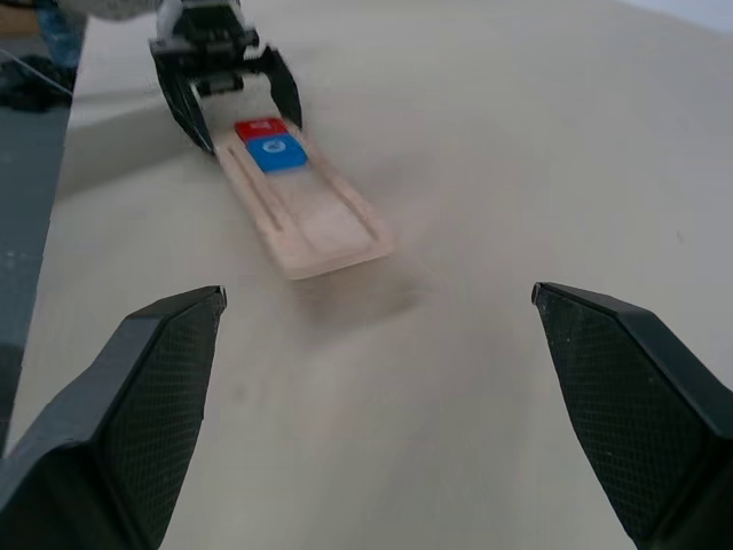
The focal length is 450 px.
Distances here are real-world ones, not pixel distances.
The estimated distance from point (87, 384) to point (370, 305) is 6.6 inches.
The camera depth at point (254, 140) is 12.1 inches.
Comparing point (340, 488) with point (624, 314), the nearer to the camera is point (624, 314).
Relative to the camera, point (370, 305) sits at a depth of 8.9 inches.
In this image, the depth of point (87, 384) is roughly 2.4 inches.
